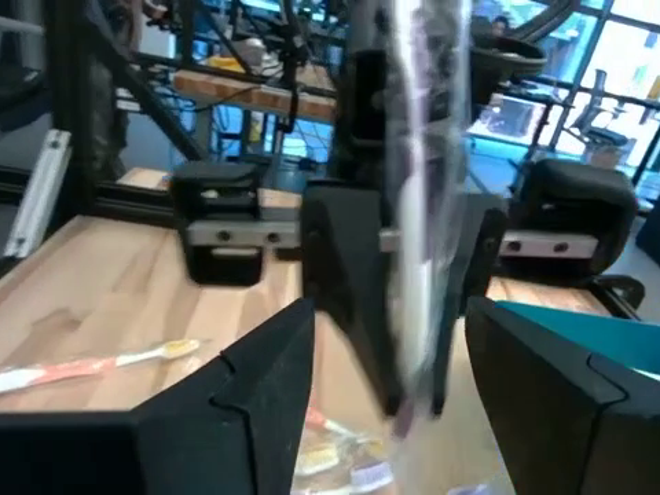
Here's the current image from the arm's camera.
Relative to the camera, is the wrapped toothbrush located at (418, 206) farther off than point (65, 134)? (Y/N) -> N
